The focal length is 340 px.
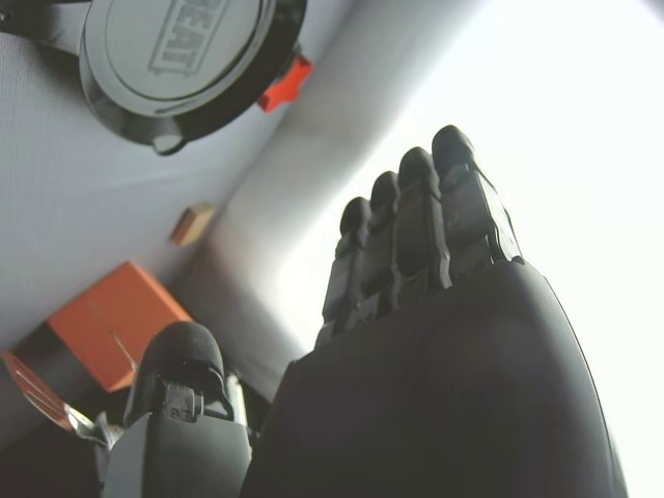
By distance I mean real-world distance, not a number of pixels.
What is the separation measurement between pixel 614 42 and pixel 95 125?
402 mm

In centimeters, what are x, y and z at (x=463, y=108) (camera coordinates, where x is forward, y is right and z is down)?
(34.5, 10.9, -15.8)

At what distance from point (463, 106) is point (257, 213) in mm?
284

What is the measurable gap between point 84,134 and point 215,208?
234mm

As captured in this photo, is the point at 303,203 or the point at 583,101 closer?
the point at 583,101

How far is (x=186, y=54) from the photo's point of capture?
0.222 m

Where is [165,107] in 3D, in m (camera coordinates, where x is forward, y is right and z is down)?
(0.242, -0.135, -0.112)

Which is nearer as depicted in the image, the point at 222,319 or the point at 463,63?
the point at 463,63

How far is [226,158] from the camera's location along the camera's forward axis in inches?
14.65

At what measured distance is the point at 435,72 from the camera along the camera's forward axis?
0.334 metres

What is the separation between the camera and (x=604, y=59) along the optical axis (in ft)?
0.952

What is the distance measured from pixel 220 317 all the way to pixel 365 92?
42.5cm

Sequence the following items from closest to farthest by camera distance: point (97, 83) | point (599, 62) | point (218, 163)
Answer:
point (97, 83) < point (599, 62) < point (218, 163)

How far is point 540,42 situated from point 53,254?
1.500 feet

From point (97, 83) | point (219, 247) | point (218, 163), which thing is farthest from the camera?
point (219, 247)

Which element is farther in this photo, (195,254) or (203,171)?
(195,254)

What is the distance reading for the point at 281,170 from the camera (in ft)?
1.406

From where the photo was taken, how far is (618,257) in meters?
0.364

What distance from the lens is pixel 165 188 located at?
330 mm

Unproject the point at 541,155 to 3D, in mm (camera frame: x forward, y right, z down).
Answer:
(346, 188, -111)

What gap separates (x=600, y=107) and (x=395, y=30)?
7.98 inches

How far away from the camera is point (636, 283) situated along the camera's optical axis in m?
0.368

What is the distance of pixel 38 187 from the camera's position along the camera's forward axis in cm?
21.8
